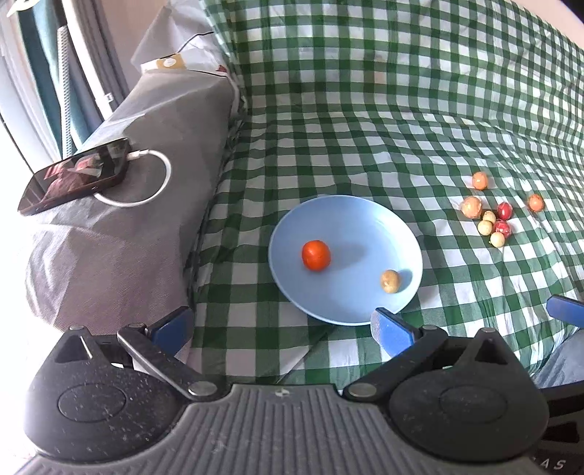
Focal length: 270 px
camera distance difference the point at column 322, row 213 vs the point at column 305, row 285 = 2.4 in
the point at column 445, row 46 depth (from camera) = 18.2 in
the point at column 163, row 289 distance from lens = 9.6 in
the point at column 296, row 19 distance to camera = 18.3 in
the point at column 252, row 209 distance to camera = 16.3 in
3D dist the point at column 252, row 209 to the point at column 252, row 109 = 13.2 in
